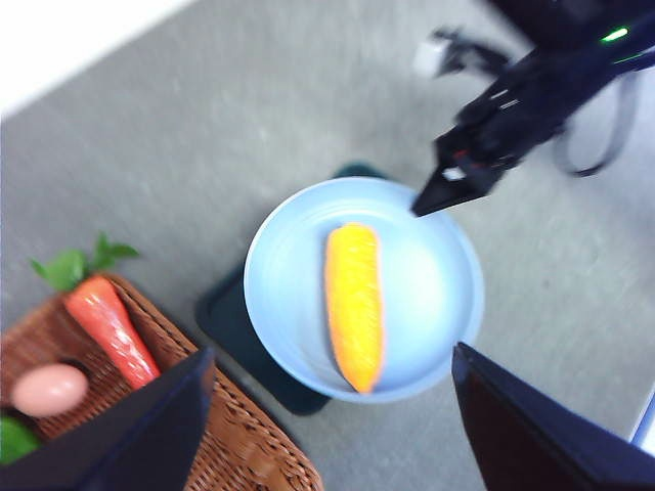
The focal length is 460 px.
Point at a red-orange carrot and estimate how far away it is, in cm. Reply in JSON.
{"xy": [111, 327], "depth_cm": 40.1}
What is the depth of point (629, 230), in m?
0.537
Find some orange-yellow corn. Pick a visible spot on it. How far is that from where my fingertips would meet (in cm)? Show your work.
Where the fingertips would meet: pixel (338, 357), depth ≈ 12.3 cm
Orange-yellow corn: pixel (355, 305), depth ≈ 39.4 cm
Ahead = object depth − fingertip depth = 39.4 − 12.3 = 27.1 cm
Right of the fingertips ≈ 1.6 cm
Down from the fingertips ≈ 2.1 cm
Total distance = √(ahead² + right² + down²) = √(27.1² + 1.6² + 2.1²) = 27.2 cm
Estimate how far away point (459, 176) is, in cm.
38.6
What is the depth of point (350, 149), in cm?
59.5
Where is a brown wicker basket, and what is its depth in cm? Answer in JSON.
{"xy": [247, 450], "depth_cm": 38.1}
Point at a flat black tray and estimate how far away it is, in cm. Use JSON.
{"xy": [230, 327], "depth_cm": 46.4}
